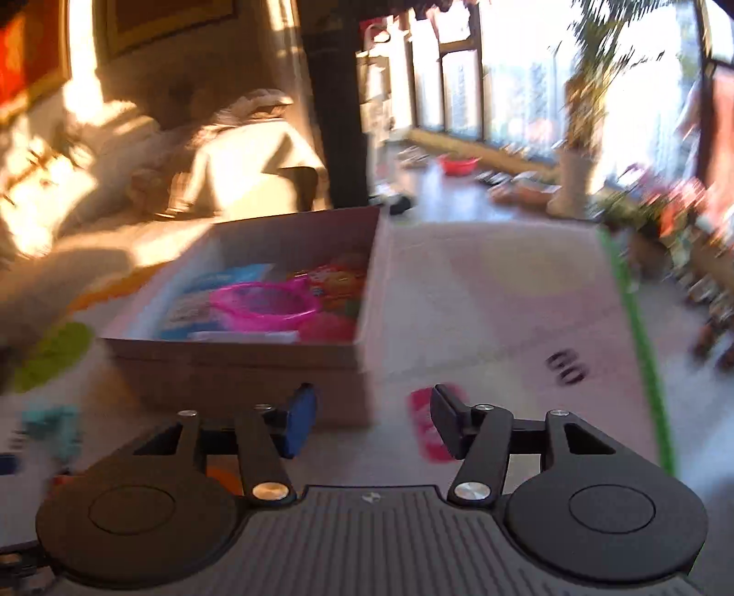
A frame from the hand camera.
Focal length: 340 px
The spot at pixel [247, 209] is at a depth of 86.4 centimeters.
The distance between the lens and the box at [239, 367] is 17.8 centimeters.
The range from the camera to the spot at pixel [108, 318] is 33.4 centimeters.
Behind the spot at pixel [250, 230], at a greater camera distance, sits the spot at pixel [486, 134], by 239.3 centimeters.
The camera is separated from the spot at pixel [421, 139] by 348.8 centimeters.
